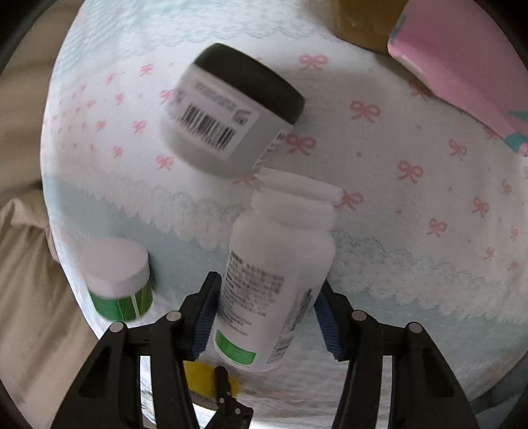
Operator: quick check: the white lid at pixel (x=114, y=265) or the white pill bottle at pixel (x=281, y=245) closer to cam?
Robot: From the camera's viewpoint, the closer of the white lid at pixel (x=114, y=265) and the white pill bottle at pixel (x=281, y=245) is the white pill bottle.
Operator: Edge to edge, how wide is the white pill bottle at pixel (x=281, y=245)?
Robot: The white pill bottle at pixel (x=281, y=245) has a width of 4.3 cm.
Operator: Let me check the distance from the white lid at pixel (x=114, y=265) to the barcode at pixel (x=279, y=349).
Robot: The straight-line distance between the white lid at pixel (x=114, y=265) and the barcode at pixel (x=279, y=349) is 14.2 cm.
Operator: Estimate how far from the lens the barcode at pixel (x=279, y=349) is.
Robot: The depth of the barcode at pixel (x=279, y=349) is 9.0 cm.
